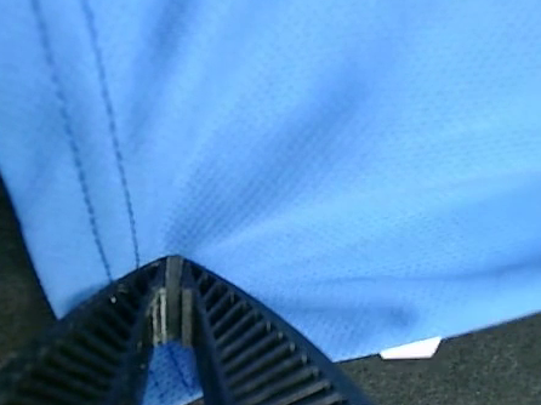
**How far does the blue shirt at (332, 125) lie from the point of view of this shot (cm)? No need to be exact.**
Its depth is about 12cm.

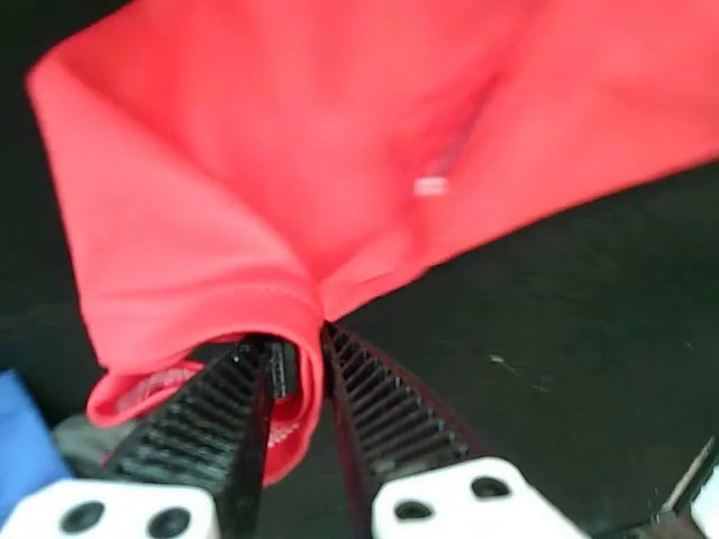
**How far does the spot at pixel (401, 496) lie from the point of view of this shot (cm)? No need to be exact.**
Its depth is about 8cm.

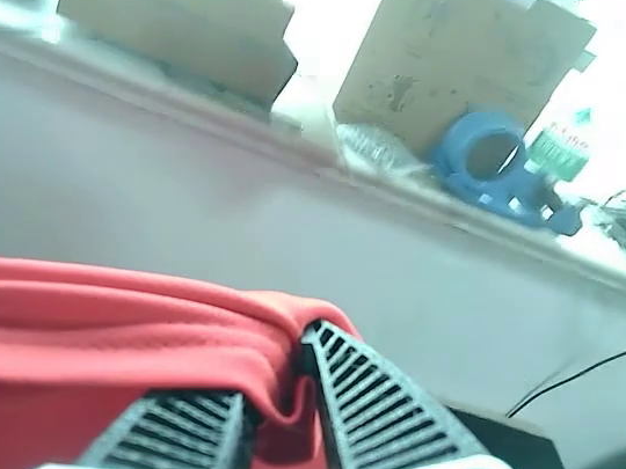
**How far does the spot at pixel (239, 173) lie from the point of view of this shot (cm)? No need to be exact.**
Its depth is about 58cm.

